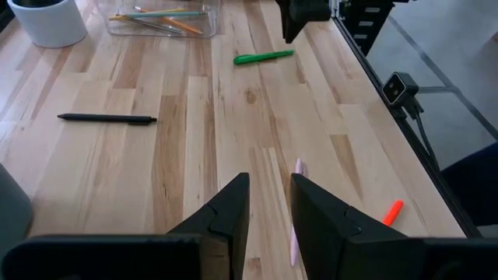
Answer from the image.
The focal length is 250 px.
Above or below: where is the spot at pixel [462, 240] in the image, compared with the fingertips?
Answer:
below
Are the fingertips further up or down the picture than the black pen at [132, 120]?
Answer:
down
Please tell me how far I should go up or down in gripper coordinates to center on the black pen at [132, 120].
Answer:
45 millimetres down
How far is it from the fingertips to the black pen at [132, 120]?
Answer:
342 millimetres
